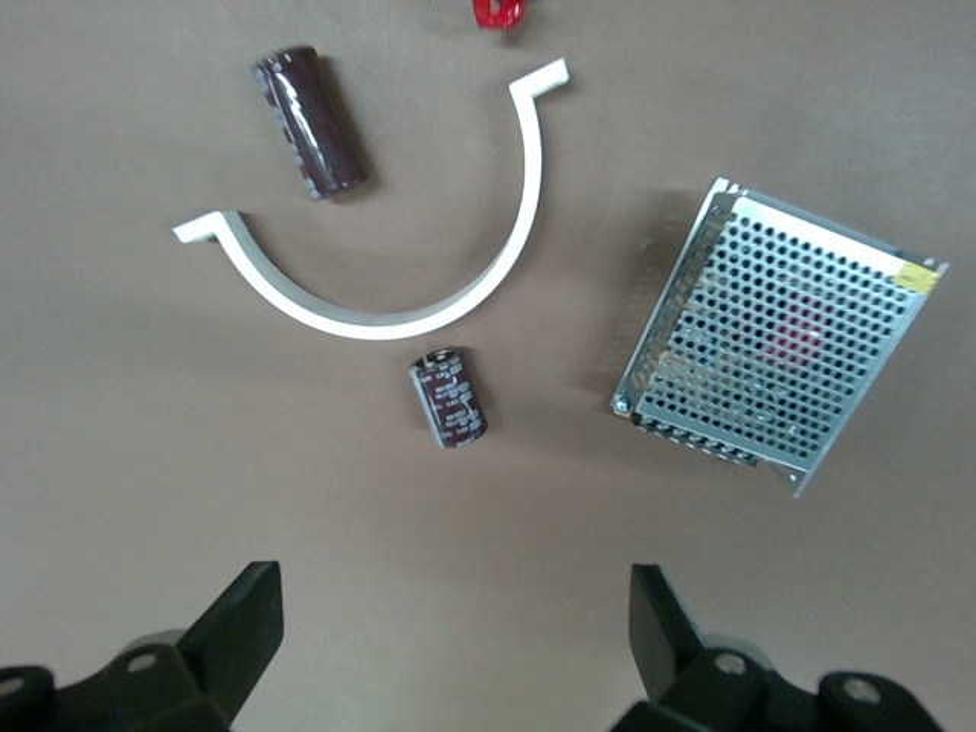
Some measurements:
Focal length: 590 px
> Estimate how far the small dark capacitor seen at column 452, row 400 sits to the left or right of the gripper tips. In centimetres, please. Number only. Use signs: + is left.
1.1
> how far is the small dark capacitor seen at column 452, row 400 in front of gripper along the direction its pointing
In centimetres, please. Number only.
14.9
